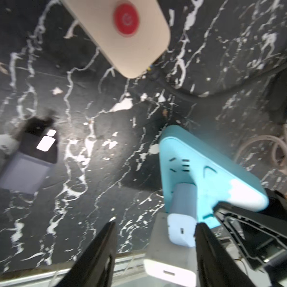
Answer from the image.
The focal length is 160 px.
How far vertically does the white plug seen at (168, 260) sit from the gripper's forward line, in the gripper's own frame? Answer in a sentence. The gripper-frame vertical offset from the gripper line to the white plug seen at (168, 260) comes out to 80 mm down.
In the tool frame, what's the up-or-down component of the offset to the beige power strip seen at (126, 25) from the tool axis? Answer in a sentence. To bring the jaws onto the beige power strip seen at (126, 25) vertically in the wrist view, the gripper should travel 103 mm up.
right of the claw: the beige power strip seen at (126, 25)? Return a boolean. false
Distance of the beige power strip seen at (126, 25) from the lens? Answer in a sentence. Looking through the camera, the beige power strip seen at (126, 25) is about 99 mm away.
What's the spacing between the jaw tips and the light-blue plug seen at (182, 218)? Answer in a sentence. The distance separating the light-blue plug seen at (182, 218) from the fingertips is 58 mm.
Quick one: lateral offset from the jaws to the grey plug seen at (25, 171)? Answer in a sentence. With respect to the gripper tips, the lateral displacement of the grey plug seen at (25, 171) is 99 mm to the left.
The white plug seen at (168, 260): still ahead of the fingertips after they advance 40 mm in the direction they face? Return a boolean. false
